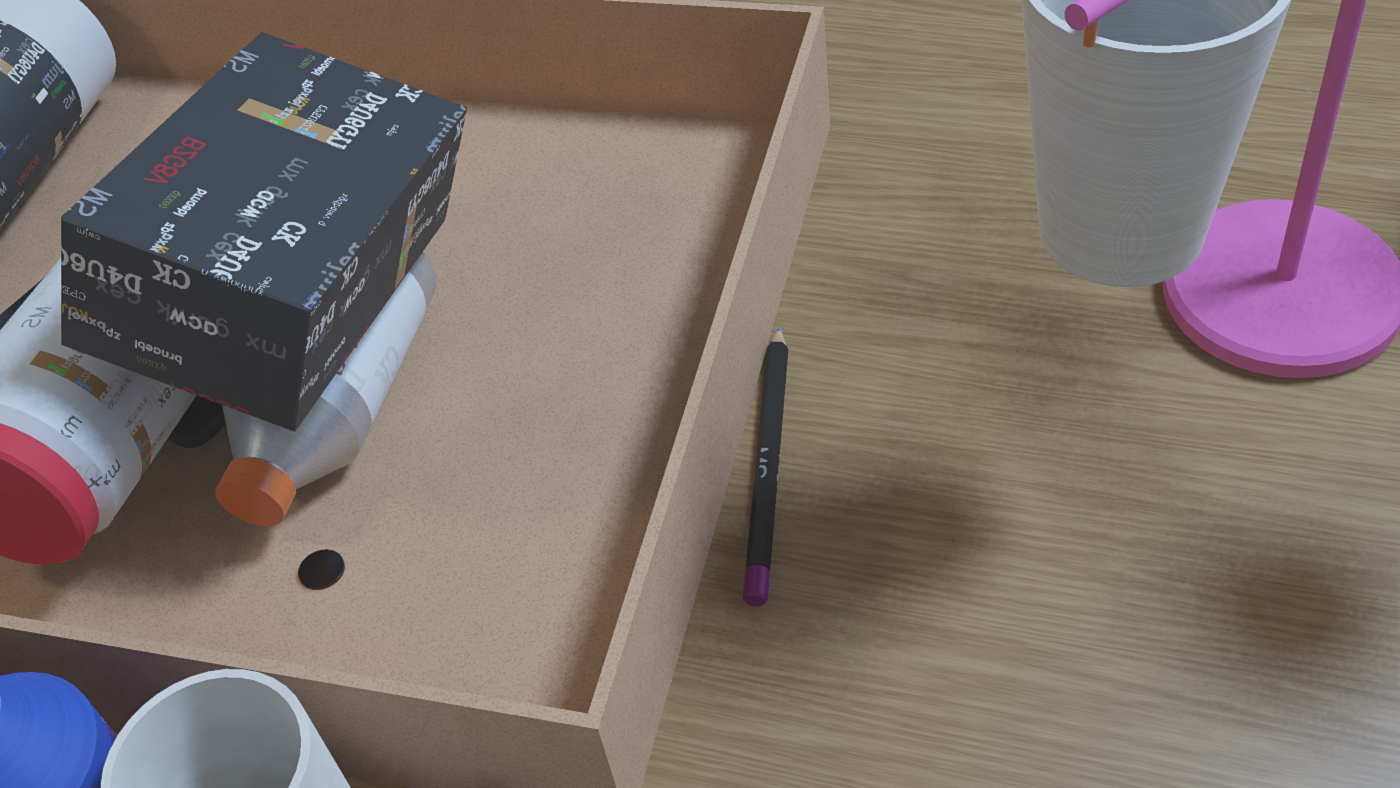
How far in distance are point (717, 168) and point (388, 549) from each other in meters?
0.27

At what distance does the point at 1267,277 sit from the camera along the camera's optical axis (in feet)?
2.32

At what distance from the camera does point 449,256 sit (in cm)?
78.9

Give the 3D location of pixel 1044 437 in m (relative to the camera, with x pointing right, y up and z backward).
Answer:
(0.148, -0.019, -0.680)

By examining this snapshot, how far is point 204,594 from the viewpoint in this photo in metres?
0.67

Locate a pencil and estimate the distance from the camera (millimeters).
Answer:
[766, 474], 670 millimeters

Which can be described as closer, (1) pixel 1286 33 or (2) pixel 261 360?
(2) pixel 261 360

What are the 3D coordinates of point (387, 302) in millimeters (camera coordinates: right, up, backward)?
(-139, 41, -703)

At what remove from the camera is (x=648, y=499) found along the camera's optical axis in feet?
2.22

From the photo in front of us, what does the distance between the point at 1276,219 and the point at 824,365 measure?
0.22m

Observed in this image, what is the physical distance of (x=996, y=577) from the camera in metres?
0.64

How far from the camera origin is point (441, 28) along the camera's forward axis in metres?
0.83

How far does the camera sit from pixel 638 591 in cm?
56.0

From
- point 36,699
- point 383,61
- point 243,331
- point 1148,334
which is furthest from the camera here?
point 383,61

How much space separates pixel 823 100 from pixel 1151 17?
0.29 metres

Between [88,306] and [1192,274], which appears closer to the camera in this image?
[88,306]

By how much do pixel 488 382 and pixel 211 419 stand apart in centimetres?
12.7

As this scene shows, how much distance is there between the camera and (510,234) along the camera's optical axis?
0.80 metres
